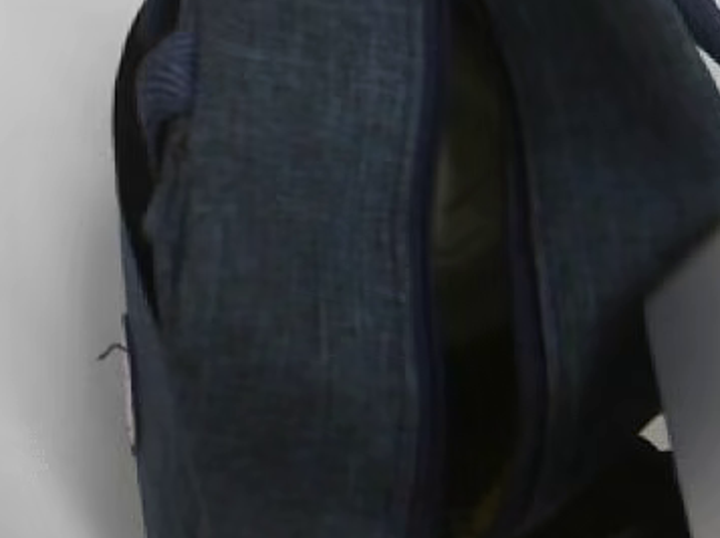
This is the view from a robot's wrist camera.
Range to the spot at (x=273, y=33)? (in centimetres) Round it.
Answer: 20 centimetres
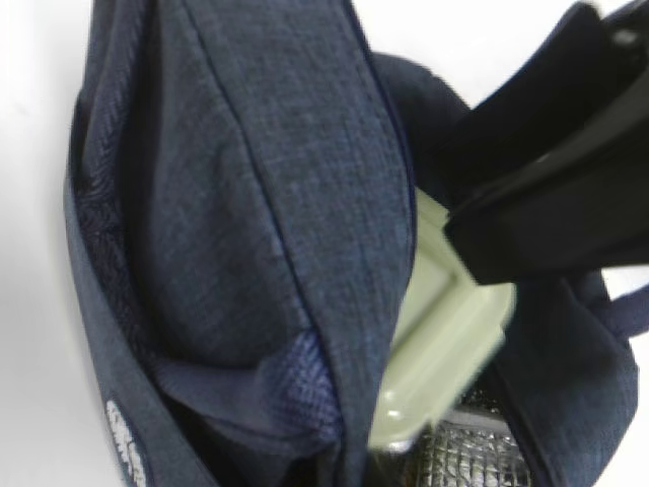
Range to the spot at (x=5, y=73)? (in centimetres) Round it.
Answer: 30 centimetres
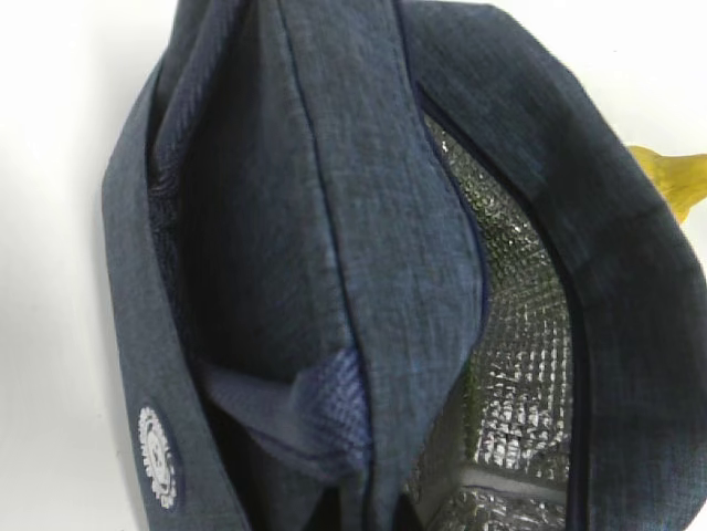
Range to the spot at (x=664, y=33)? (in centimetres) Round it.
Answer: 51 centimetres
